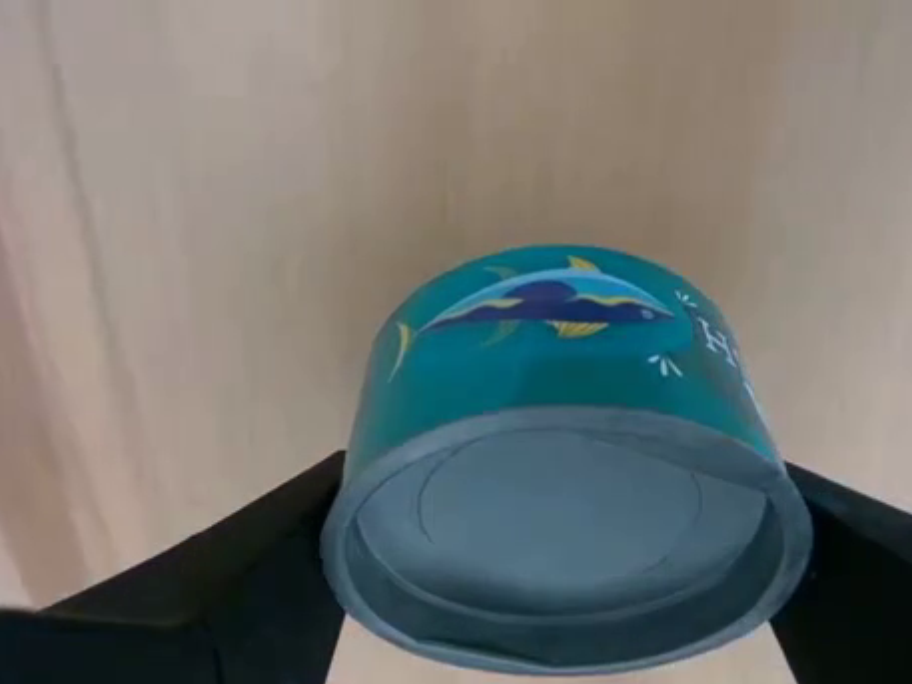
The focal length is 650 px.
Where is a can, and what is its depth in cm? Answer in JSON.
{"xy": [567, 531], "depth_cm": 9.6}
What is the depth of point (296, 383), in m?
0.18
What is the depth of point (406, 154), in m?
0.14
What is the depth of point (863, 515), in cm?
8.0
